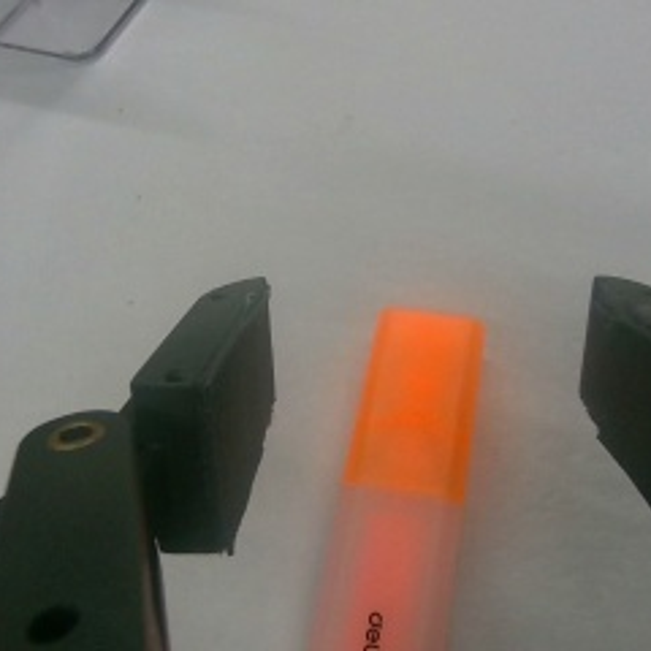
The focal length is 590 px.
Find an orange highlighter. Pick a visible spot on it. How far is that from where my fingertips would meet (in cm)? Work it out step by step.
Where the fingertips would meet: pixel (433, 370), depth ~ 11.2 cm
Orange highlighter: pixel (389, 565), depth ~ 10.8 cm
Forward = object depth - fingertip depth = 10.8 - 11.2 = -0.4 cm
Right of the fingertips ~ -0.8 cm
Down from the fingertips ~ 3.6 cm
Straight-line distance = sqrt(forward**2 + right**2 + down**2) = sqrt((-0.4)**2 + (-0.8)**2 + 3.6**2) = 3.7 cm
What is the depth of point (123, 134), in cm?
18.4
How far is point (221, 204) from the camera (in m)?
0.17
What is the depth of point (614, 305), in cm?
9.4
